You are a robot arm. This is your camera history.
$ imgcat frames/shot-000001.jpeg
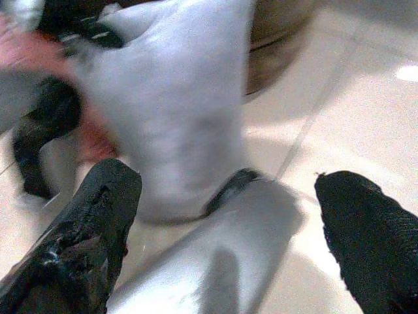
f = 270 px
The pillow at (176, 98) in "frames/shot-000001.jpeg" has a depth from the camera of 359 millimeters.
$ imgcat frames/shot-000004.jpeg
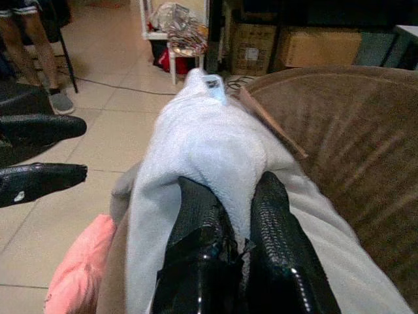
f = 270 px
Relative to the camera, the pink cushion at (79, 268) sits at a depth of 576 millimeters.
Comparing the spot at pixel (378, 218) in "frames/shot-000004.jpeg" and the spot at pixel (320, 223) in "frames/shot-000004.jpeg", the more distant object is the spot at pixel (378, 218) in "frames/shot-000004.jpeg".
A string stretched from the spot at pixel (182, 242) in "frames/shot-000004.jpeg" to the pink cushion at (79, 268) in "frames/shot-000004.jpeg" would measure 625 millimeters.
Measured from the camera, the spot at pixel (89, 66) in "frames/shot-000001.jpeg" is 338 millimeters away.
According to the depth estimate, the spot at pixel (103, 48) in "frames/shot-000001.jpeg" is 321 millimeters from the camera.
